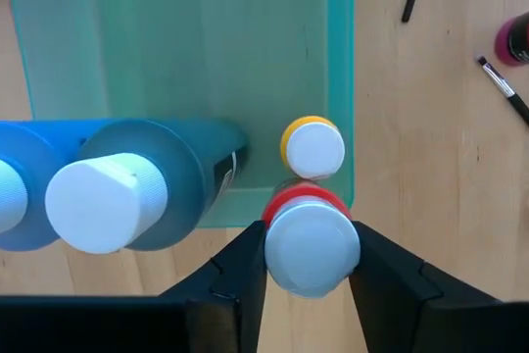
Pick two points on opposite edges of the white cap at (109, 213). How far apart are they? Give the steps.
Physical size ≈ 2.6 cm
Opposite edges: (99, 158), (116, 250)
Size in the image = √((116 − 99)² + (250 − 158)²) = 94 px
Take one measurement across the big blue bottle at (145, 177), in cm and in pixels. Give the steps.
Physical size ≈ 4.7 cm
Opposite edges: (145, 119), (147, 249)
Size in the image = √((147 − 145)² + (249 − 119)²) = 130 px
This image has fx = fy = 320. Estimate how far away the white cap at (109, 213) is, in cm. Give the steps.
Distance from the camera = focal length × physical size ÷ size in the image = 320 × 2.6 ÷ 94 = 8.9 cm
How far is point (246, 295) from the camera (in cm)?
6.6
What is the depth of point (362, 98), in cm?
23.6
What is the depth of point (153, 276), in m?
0.269
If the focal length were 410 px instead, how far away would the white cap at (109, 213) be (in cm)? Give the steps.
Distance from the camera = focal length × physical size ÷ size in the image = 410 × 2.6 ÷ 94 = 11.3 cm
